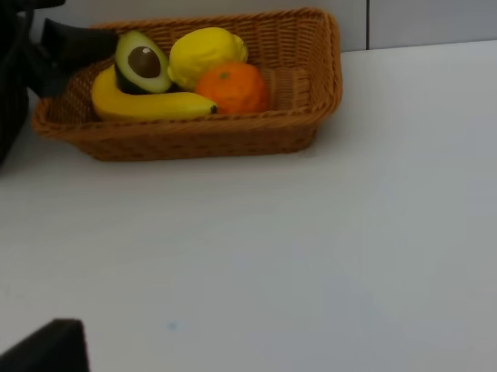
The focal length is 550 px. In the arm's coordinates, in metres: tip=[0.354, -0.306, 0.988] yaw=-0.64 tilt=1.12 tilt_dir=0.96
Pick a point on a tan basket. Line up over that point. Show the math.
Tan basket: pixel (191, 134)
Where the gripper would land: below the picture
Offset right in the picture ≈ -0.109 m
Offset up in the picture ≈ 0.328 m
Picture right, in the arm's axes = (cos(yaw), sin(yaw)) = (cos(-0.64), sin(-0.64)) = (0.802, -0.597)
Picture up, in the arm's axes = (-sin(yaw), cos(yaw)) = (0.597, 0.802)
Move = offset right × picture right + offset up × picture up = -0.109 × (0.802, -0.597) + 0.328 × (0.597, 0.802) = (0.108, 0.328) m
New position = tip + move = (0.354, -0.306) + (0.108, 0.328) = (0.462, 0.022) m
Length of the move = √(0.108² + 0.328²) = 0.345 m
Lined up before moving (within 0.02 m)? 0.345 ≥ 0.02, so no
